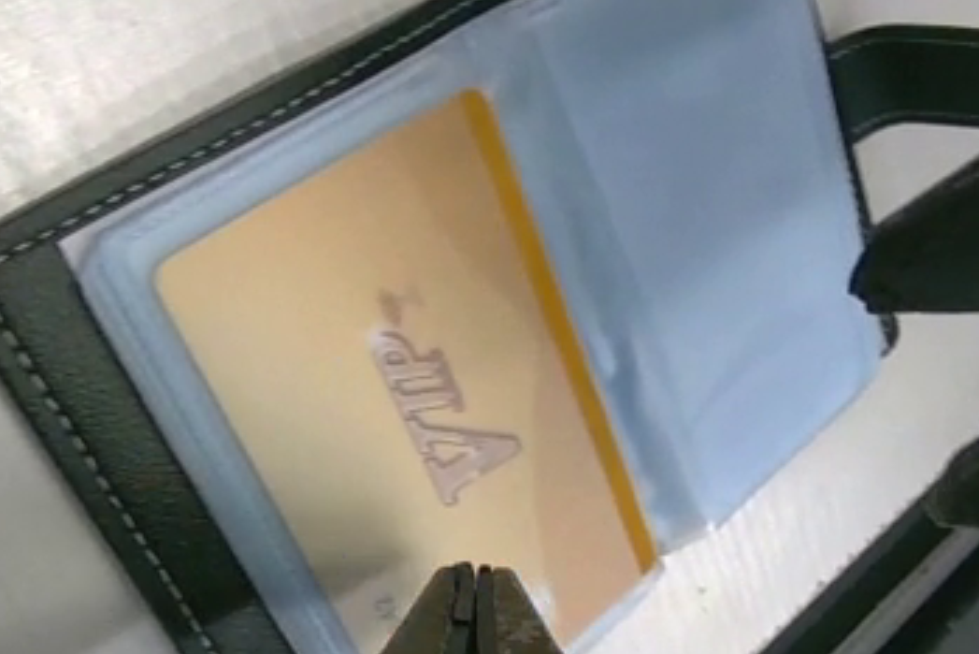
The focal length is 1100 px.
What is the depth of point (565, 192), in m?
0.168
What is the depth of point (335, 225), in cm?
14.3
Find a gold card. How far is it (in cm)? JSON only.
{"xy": [374, 321], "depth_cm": 14.8}
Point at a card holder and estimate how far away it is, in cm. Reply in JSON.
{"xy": [640, 65], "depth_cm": 17.5}
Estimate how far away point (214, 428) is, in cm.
13.8
